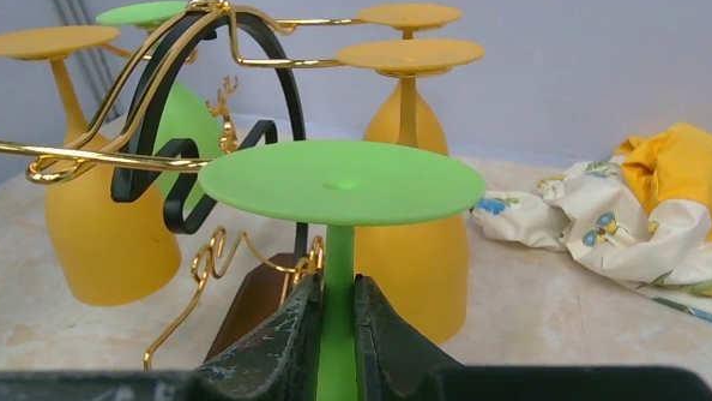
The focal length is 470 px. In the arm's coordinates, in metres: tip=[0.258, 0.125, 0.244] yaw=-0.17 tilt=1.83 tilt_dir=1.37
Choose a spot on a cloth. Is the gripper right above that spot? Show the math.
Cloth: at (645, 215)
Where the gripper would land: (339, 286)
Gap right in the picture: about 0.271 m
Gap up in the picture: about 0.250 m
Picture right, in the arm's axes = (cos(yaw), sin(yaw)) = (cos(-0.17), sin(-0.17)) = (0.986, -0.169)
Picture up, in the arm's axes = (-sin(yaw), cos(yaw)) = (0.169, 0.986)
Move = gap right * picture right + gap up * picture up = 0.271 * (0.986, -0.169) + 0.250 * (0.169, 0.986) = (0.309, 0.201) m
Target = tip + move = (0.258, 0.125) + (0.309, 0.201) = (0.567, 0.326) m
Distance to move = sqrt(0.309^2 + 0.201^2) = 0.369 m
Lined up (within 0.02 m)? 0.369 >= 0.02, so no
